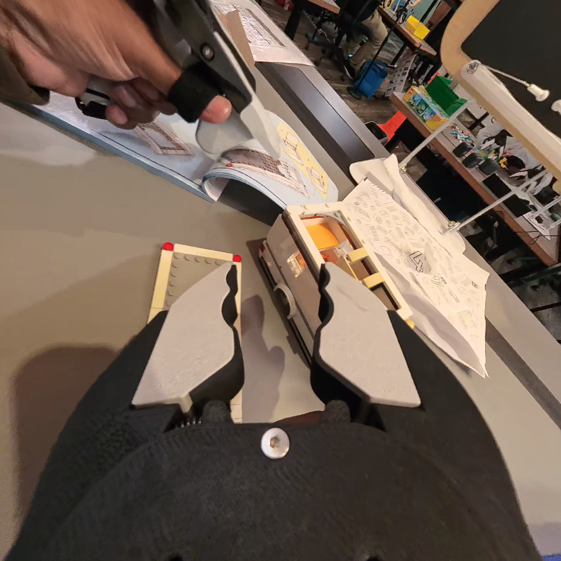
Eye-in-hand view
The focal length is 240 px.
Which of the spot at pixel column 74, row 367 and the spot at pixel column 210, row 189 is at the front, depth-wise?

spot at pixel column 74, row 367

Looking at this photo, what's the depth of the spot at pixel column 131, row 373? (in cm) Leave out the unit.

6.8

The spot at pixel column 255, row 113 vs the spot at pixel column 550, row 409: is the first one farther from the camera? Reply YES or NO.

NO.

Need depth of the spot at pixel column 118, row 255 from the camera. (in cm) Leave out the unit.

17.8

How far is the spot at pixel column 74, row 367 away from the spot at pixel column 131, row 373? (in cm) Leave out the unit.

10.8

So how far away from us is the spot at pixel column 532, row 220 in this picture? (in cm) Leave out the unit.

125.0

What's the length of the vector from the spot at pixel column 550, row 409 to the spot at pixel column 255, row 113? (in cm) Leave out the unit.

50.5

